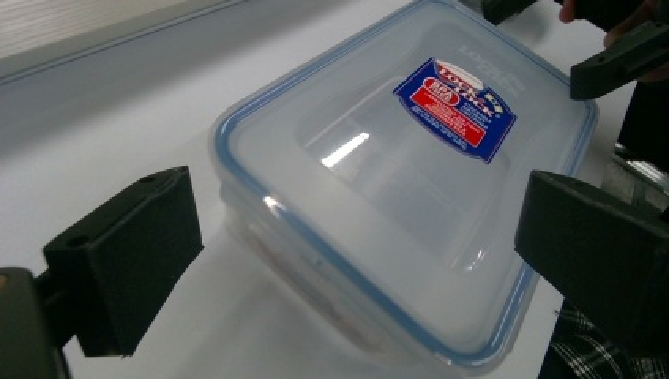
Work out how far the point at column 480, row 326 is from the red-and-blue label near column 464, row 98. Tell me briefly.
Around 10.3 cm, point to point.
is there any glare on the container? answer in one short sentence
yes, there's a bright streak of reflected light on the lid.
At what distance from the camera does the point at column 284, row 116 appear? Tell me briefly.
13.0 cm.
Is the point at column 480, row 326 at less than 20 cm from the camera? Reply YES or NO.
YES.
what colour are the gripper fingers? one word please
black
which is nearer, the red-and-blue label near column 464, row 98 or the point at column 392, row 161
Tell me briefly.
The point at column 392, row 161 is nearer.
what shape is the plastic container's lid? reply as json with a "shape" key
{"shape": "rounded rectangle"}
